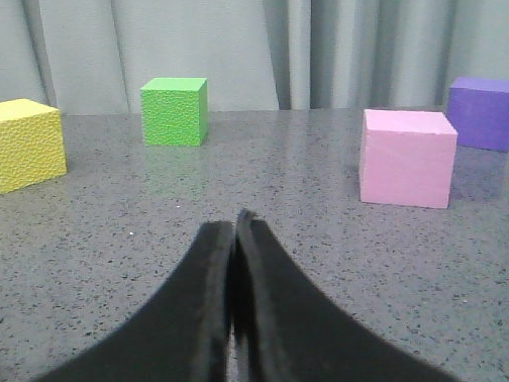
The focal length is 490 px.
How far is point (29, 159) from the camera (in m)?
0.416
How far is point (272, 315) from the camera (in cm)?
7.4
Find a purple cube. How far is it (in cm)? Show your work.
Position in the image: (482, 104)
Opposite edges: (476, 146), (485, 79)
Size in the image = √((485 - 476)² + (146 - 79)²) = 68 px
Physical size ≈ 7.1 cm
Distance = focal length × physical size / size in the image = 490 × 7.1 / 68 = 51.2 cm
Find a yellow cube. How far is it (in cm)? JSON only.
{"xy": [13, 145], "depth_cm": 40.3}
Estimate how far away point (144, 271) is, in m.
0.296
